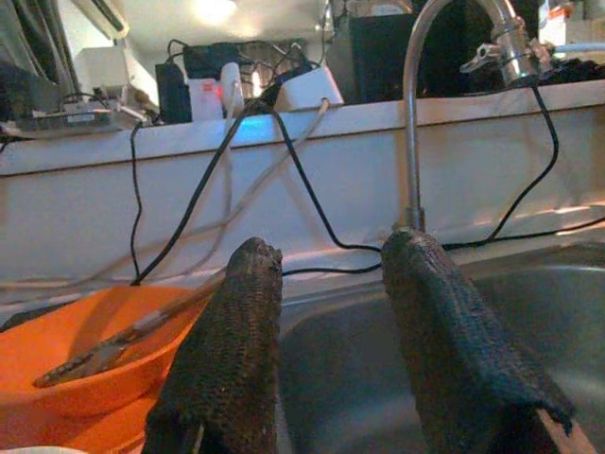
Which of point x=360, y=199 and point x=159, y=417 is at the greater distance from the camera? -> Point x=360, y=199.
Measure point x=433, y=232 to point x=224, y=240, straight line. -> Approx. 31.8 centimeters.
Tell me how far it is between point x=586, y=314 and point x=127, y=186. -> Approx. 62.0 centimeters.
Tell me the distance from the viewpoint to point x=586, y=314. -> Approx. 50.3 centimeters.
